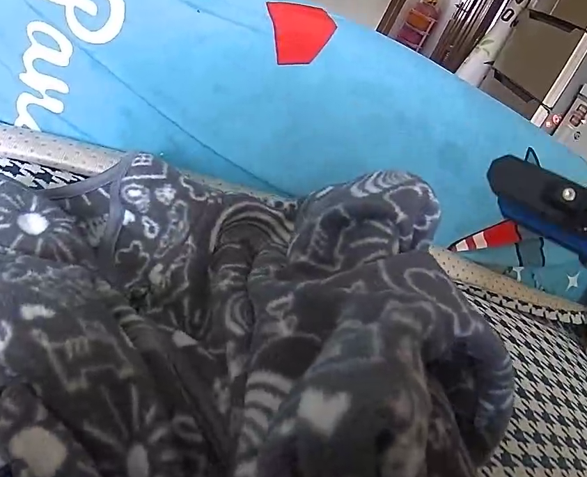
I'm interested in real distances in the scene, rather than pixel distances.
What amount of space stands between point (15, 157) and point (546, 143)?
508 millimetres

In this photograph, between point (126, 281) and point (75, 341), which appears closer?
point (75, 341)

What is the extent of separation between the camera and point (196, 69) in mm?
384

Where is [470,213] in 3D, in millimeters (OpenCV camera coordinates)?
(176, -31, 499)

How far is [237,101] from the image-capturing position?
40.2cm

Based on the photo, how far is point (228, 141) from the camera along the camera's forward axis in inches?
16.18

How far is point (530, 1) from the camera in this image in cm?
210.5

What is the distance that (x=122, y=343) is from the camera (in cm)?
18.6

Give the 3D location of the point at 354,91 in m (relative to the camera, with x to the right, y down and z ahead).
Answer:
(0.054, -0.125, 0.427)

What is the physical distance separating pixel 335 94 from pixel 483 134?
6.23 inches

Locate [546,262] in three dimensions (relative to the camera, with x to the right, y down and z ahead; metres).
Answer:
(0.292, 0.013, 0.547)

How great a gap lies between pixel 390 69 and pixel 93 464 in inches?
15.39

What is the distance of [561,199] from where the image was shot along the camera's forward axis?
17.9cm

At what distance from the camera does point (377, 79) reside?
43.0 centimetres

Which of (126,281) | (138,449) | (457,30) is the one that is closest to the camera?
(138,449)

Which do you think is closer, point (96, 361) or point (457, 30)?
point (96, 361)

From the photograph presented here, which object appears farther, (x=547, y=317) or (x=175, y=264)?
(x=547, y=317)

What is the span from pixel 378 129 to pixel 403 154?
0.033m

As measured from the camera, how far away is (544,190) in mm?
184

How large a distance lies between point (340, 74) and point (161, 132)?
0.502ft

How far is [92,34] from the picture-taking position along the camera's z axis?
0.349m

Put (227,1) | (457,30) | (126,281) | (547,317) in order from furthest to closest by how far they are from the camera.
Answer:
(457,30) → (547,317) → (227,1) → (126,281)

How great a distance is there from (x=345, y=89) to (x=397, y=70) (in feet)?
0.176
